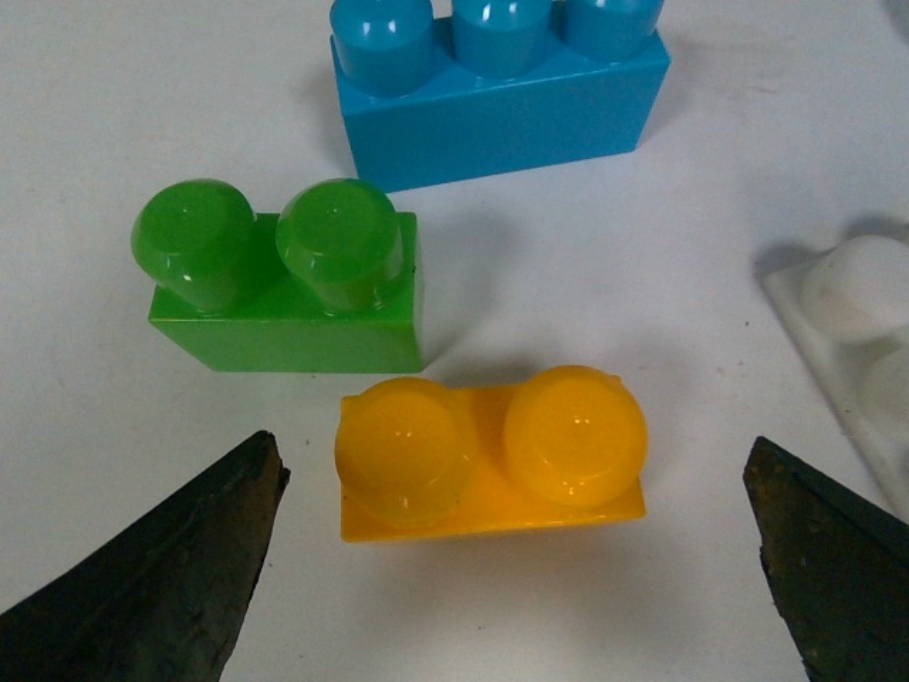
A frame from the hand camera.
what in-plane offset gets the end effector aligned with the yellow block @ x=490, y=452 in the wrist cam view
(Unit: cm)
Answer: 0.3 centimeters to the left and 1.0 centimeters down
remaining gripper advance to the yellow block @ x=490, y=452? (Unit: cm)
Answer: 1.1 centimeters
